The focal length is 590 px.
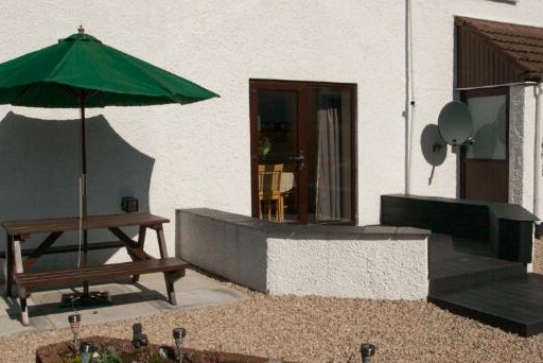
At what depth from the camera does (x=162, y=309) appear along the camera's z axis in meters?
6.32

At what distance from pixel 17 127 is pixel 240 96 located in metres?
3.16

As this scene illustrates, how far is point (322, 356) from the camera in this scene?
4.93 metres

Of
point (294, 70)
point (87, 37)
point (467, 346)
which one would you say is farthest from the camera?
point (294, 70)

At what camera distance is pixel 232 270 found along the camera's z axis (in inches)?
292

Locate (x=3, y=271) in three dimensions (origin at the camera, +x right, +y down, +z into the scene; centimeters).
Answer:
(-340, 114, 742)

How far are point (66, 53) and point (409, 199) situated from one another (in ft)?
19.8

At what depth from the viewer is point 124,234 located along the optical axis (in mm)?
7505

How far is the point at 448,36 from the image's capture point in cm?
1095

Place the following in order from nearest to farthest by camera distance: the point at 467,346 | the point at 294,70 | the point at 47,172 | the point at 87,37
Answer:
the point at 467,346 → the point at 87,37 → the point at 47,172 → the point at 294,70

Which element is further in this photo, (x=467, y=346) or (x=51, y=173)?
(x=51, y=173)

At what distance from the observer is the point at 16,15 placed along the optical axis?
726 cm

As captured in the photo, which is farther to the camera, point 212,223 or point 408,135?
point 408,135

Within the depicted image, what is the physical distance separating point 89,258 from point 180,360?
4.30 m

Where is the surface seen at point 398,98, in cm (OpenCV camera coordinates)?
(222, -146, 1039)

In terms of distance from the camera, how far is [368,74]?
1002 centimetres

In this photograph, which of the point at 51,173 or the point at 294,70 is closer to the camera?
the point at 51,173

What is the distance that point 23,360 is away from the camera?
4.93m

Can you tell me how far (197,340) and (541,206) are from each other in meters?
7.63

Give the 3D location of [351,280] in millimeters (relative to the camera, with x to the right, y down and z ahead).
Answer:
(888, 1103, 6589)

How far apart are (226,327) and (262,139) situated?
4063 mm

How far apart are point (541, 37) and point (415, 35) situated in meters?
3.04

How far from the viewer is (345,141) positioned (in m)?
9.95
